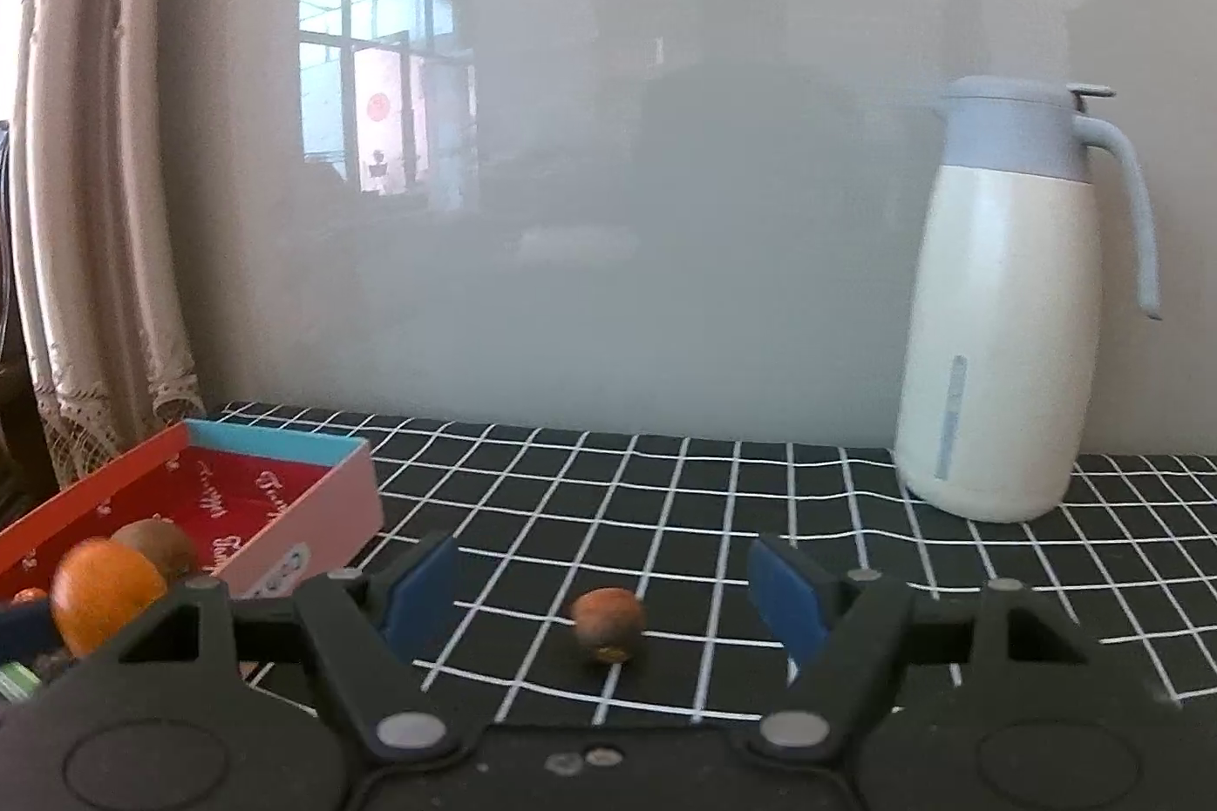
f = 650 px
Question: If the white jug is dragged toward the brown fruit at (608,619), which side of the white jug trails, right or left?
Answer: Right.

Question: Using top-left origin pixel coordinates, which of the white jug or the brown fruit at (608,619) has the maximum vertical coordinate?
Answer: The brown fruit.

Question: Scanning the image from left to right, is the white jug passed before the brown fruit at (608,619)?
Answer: No.

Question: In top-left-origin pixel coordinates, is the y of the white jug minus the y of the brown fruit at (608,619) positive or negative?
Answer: Negative.

